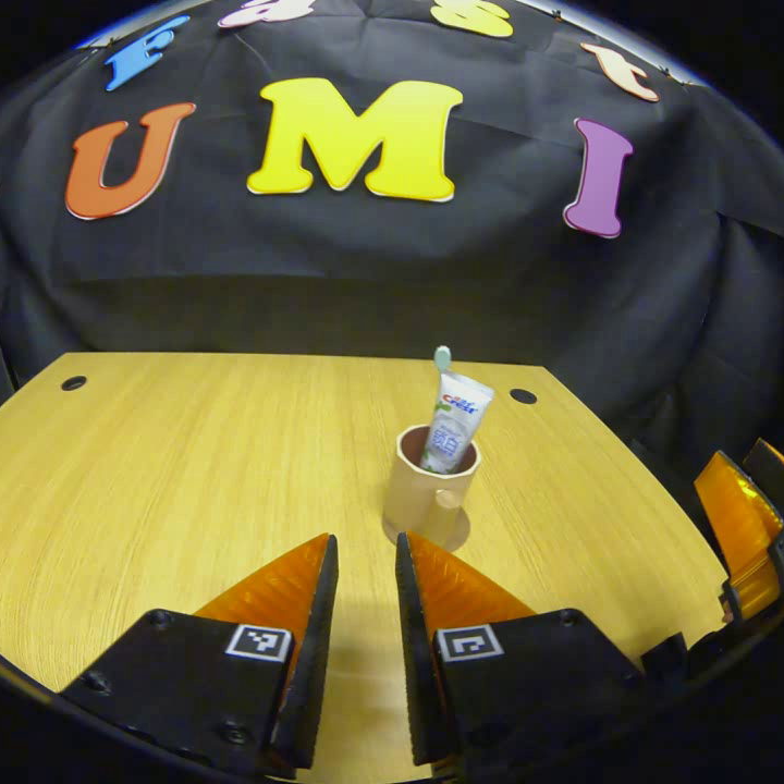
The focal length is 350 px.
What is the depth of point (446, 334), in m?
0.574
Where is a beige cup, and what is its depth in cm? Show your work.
Position in the image: (427, 495)
Edge pixels: (388, 480), (465, 493)
Span in pixels = √((465 − 388)² + (493 − 480)²) = 78 px
Physical span ≈ 6.3 cm
Distance = focal length × physical span / span in pixels = 350 × 6.3 / 78 = 28.3 cm
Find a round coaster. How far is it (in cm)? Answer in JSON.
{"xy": [455, 537], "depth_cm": 29.6}
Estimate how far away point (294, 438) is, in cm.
40.7
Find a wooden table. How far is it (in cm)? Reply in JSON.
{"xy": [159, 468], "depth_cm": 32.9}
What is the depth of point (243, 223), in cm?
44.7
